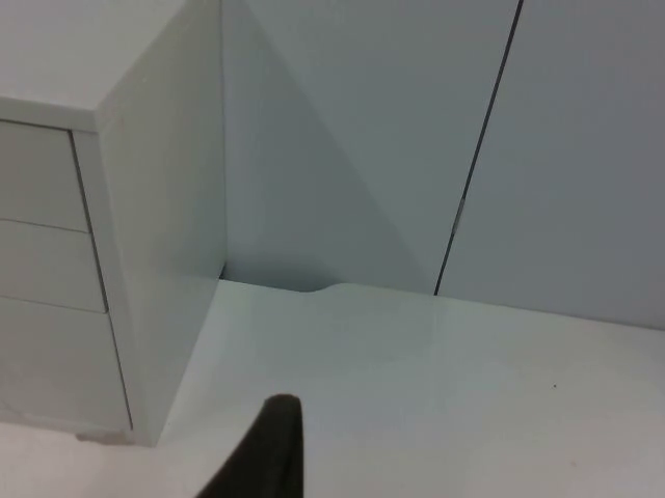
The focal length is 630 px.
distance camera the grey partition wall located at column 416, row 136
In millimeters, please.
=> Roughly 621 millimeters.
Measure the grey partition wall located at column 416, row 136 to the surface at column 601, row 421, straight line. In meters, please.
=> About 0.342 meters.
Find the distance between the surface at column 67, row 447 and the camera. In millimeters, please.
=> I'd estimate 561 millimeters.
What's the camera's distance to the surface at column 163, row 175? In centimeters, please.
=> That's 47.6 centimeters.
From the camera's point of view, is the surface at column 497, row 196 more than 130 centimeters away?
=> no
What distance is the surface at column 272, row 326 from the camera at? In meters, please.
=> It's about 0.693 meters away.
